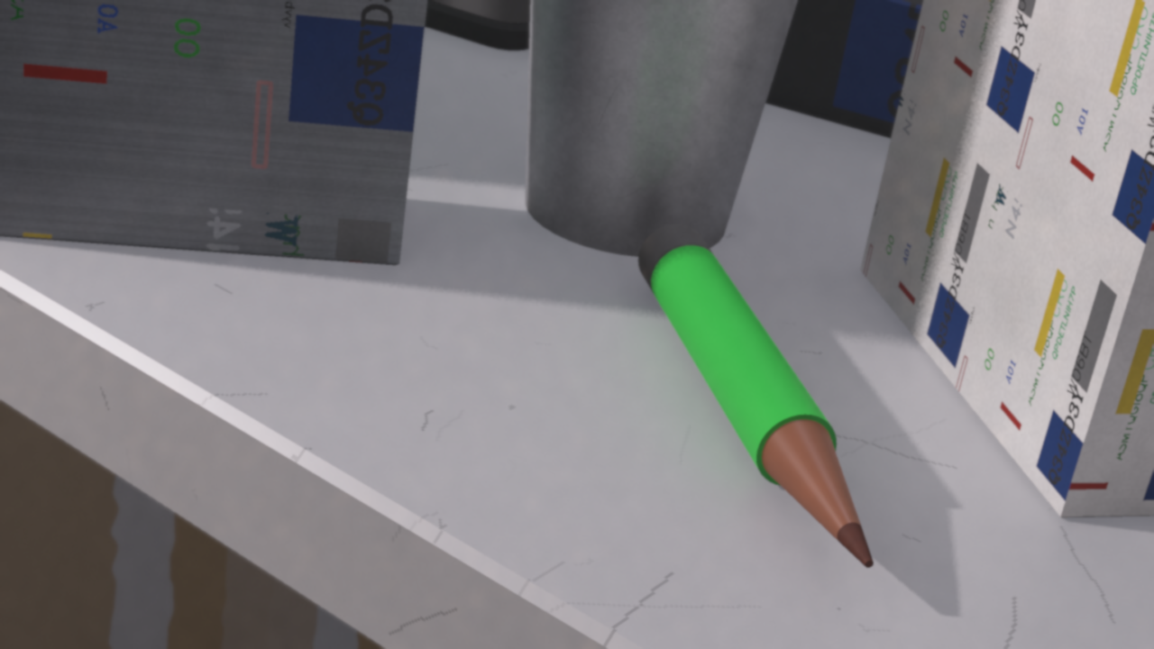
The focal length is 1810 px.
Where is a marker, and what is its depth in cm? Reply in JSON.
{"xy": [751, 380], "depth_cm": 33.2}
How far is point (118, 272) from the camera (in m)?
0.365
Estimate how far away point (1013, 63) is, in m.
0.349
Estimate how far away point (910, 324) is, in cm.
39.0
